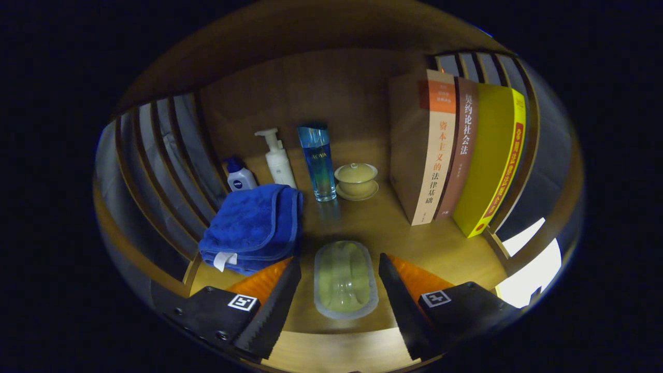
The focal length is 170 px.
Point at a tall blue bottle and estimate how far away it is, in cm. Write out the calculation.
Location: (319, 163)
Edges: (307, 164), (331, 160)
Size in the image = sqrt((331 - 307)**2 + (164 - 160)**2) = 24 px
Real size ~ 4.6 cm
Distance from the camera = focal length * real size / size in the image = 170 * 4.6 / 24 = 32.6 cm
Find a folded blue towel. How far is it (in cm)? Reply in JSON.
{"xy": [254, 228], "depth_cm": 21.7}
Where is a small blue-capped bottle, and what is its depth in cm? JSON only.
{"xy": [239, 177], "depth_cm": 33.0}
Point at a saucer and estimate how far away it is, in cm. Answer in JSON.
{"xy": [358, 196], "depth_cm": 33.9}
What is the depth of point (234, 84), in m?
0.232
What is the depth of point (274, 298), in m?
0.078
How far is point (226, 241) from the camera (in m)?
0.211
